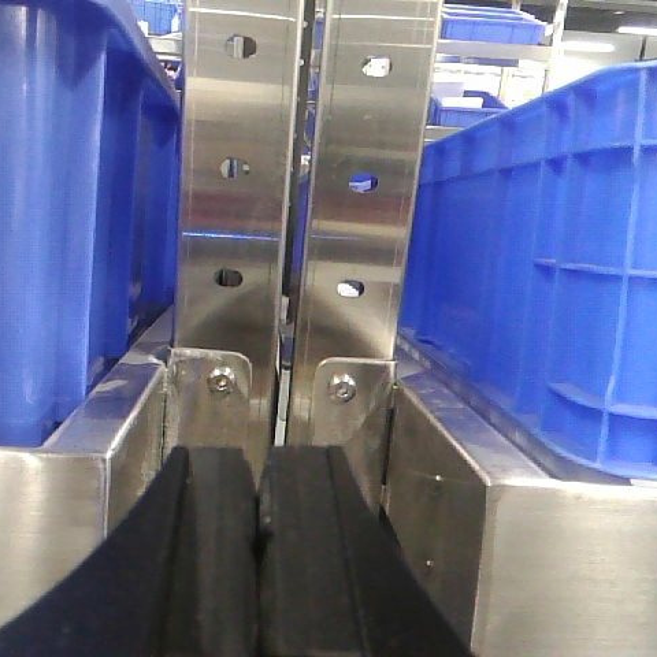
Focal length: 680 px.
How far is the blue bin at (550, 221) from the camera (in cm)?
28.1
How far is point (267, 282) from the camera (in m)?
0.316
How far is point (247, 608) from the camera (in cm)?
8.0
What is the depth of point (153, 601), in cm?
7.1
